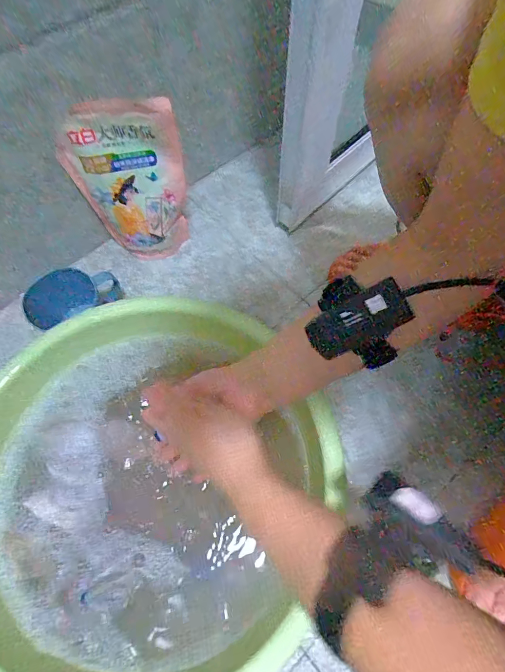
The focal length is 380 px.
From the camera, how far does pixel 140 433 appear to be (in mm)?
406

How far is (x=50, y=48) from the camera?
0.315 meters

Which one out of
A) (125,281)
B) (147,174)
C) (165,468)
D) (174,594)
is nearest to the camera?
(174,594)

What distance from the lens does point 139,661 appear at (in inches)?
12.53

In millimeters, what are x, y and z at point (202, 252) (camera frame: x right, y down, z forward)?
(-78, -128, 577)

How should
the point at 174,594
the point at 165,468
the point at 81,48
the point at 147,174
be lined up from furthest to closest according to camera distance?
1. the point at 147,174
2. the point at 165,468
3. the point at 174,594
4. the point at 81,48

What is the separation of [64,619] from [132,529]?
0.284ft

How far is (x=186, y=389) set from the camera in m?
0.429

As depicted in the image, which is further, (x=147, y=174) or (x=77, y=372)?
(x=147, y=174)

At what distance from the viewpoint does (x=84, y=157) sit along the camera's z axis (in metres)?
0.444

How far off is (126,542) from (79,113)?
0.440 m

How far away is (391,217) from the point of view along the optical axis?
602mm

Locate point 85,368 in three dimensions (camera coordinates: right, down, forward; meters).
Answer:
(-0.188, 0.036, 0.421)

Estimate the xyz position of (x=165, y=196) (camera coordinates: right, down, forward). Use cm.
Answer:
(-11.7, -18.9, 50.7)

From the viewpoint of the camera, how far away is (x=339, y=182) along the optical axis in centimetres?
58.4

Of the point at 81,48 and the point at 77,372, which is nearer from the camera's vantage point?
the point at 81,48

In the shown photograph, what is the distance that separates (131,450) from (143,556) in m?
0.101

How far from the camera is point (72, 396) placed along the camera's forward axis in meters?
0.412

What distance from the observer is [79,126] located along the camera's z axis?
1.352 ft

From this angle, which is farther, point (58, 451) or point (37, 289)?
point (37, 289)

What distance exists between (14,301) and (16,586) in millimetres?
354

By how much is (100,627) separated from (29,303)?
0.395 metres

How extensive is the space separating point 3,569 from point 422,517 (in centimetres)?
36.8
